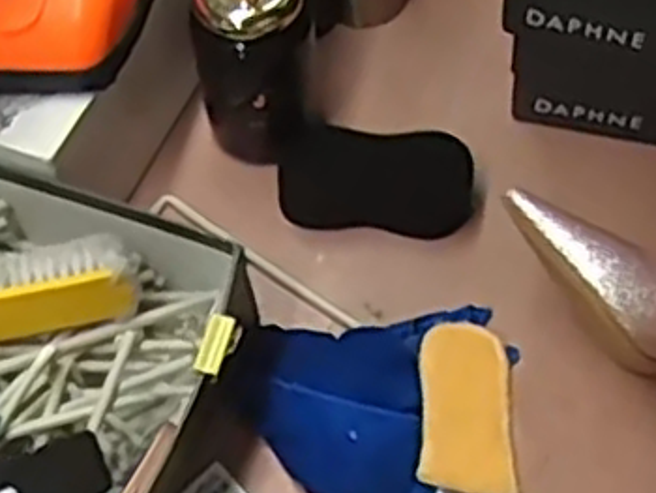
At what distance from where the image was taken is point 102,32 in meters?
0.668

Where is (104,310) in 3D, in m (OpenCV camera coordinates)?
(-0.127, 0.036, 0.662)

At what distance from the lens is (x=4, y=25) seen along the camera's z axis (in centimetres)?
66.3

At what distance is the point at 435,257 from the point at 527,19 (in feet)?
0.530

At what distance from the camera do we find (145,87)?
29.75 inches

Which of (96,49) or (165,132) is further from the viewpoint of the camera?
(165,132)

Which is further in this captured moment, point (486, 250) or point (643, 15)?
point (486, 250)

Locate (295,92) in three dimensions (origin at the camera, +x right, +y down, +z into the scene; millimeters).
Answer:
(-21, -102, 747)

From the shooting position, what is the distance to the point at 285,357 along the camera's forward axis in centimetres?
69.2

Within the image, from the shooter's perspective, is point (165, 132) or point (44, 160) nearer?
point (44, 160)

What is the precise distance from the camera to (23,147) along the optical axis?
669 millimetres

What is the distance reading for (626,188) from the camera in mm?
738

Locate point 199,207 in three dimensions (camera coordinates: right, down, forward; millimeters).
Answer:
(-85, -27, 763)

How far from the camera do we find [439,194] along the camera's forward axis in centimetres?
75.5

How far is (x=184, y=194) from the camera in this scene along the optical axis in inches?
30.15

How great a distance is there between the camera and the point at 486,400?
67.5 centimetres

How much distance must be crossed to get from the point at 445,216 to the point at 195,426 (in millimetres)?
216

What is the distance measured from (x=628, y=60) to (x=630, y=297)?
159 mm

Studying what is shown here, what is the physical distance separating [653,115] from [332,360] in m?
0.266

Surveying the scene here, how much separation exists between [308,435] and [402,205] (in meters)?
0.181

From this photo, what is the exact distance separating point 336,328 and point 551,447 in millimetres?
152
